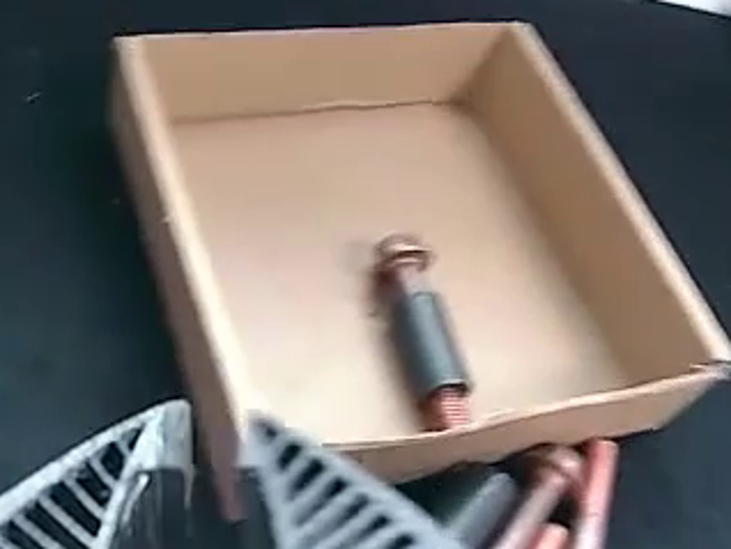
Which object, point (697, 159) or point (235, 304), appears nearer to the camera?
point (235, 304)

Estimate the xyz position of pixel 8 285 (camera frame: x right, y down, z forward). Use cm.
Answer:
(-10.2, 0.3, 29.0)

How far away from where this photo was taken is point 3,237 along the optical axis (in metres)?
0.298

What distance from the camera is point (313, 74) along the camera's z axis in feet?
1.154

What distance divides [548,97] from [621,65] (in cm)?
10.4

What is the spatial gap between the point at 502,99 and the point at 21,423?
201mm

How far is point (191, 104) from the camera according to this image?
339 mm

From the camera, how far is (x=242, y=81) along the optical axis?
341mm

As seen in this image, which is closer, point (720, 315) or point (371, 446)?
point (371, 446)

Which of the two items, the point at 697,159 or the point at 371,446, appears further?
the point at 697,159

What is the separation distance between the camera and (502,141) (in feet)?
1.228

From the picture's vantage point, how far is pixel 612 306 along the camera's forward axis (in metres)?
0.332

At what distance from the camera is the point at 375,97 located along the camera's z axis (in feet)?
1.223

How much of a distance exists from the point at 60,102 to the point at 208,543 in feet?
0.506

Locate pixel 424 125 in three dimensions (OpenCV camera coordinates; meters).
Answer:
(0.021, -0.054, 0.377)

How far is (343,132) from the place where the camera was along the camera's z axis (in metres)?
0.363

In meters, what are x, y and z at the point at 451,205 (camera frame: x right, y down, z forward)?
(0.029, -0.023, 0.356)

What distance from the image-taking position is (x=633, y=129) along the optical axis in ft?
1.372

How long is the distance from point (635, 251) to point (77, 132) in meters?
0.177

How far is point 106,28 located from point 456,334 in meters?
0.161
